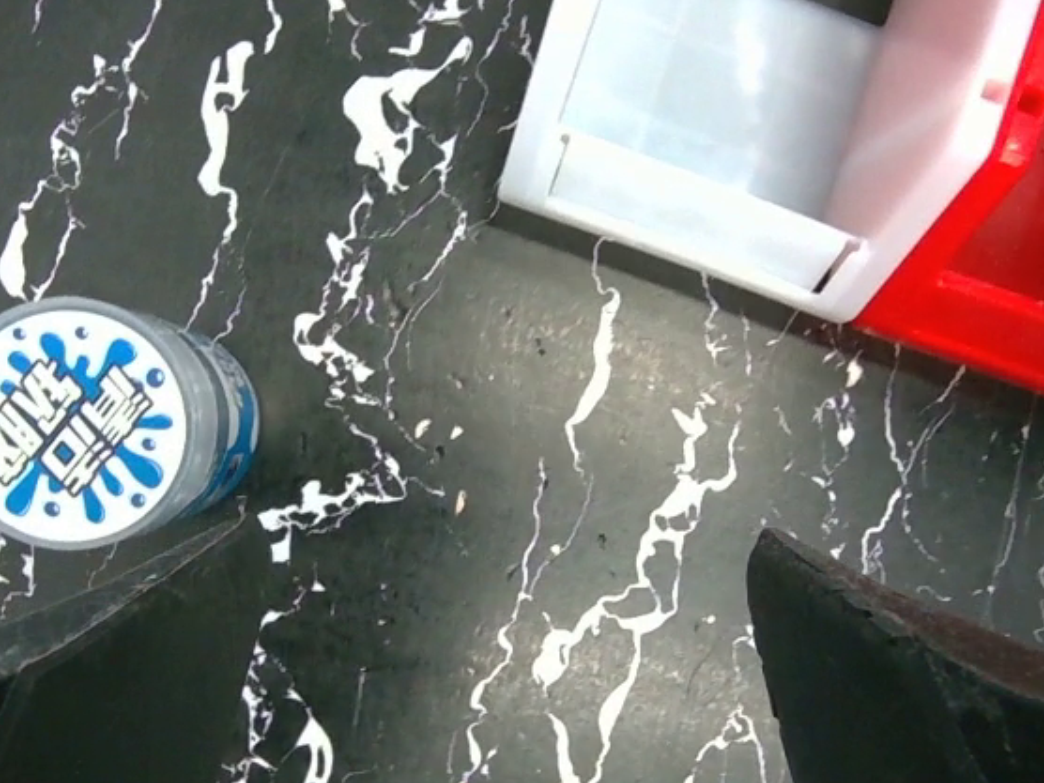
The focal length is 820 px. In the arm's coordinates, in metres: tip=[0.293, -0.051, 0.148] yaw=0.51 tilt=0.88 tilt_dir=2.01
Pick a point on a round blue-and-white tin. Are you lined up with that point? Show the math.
Round blue-and-white tin: at (94, 402)
Spot straight below the gripper: (474, 498)
Gap right in the image ≈ -0.099 m
Gap up in the image ≈ 0.029 m
Image right, in the arm's axes = (cos(yaw), sin(yaw)) = (cos(0.51), sin(0.51)) = (0.873, 0.488)
Image up, in the arm's axes = (-sin(yaw), cos(yaw)) = (-0.488, 0.873)
Move = gap right · image right + gap up · image up = -0.099 · (0.873, 0.488) + 0.029 · (-0.488, 0.873) = (-0.101, -0.023) m
Target = tip + move = (0.293, -0.051) + (-0.101, -0.023) = (0.192, -0.074) m
Distance to move = √((-0.101)² + (-0.023)²) = 0.104 m
Lined up (within 0.02 m)? 0.104 ≥ 0.02, so no
